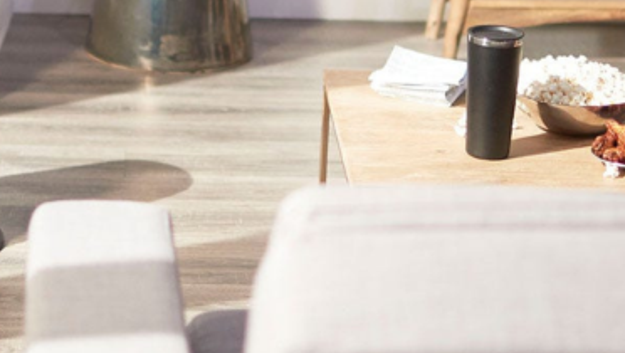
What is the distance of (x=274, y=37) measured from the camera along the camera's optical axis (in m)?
4.40

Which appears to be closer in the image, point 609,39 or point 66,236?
point 66,236

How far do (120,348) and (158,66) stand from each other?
114 inches

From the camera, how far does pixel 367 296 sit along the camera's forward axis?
75 centimetres

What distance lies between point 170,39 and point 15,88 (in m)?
0.43

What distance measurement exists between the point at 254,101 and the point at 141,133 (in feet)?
1.27

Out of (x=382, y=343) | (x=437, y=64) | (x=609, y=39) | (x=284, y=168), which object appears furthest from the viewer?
(x=609, y=39)

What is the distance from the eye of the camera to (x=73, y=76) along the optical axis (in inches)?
154

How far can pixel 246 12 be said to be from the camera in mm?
4088

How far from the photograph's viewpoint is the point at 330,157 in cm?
355

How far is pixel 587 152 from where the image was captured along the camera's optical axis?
2329 mm

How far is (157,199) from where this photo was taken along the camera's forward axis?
311 centimetres

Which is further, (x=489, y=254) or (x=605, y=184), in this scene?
(x=605, y=184)

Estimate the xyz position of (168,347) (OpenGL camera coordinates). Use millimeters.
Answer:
(-109, -130, -1145)

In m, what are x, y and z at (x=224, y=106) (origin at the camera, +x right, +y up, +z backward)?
(-0.22, 0.17, -3.73)

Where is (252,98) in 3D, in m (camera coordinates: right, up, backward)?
(-0.15, 0.20, -3.81)

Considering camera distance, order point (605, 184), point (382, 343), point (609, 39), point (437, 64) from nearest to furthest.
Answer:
point (382, 343), point (605, 184), point (437, 64), point (609, 39)

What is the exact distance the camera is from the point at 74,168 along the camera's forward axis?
10.7 feet

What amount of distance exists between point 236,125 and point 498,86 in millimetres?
1499

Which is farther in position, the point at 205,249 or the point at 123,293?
the point at 205,249

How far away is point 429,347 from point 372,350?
28 mm

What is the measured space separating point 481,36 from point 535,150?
0.27m

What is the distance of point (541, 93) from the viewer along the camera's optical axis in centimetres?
238
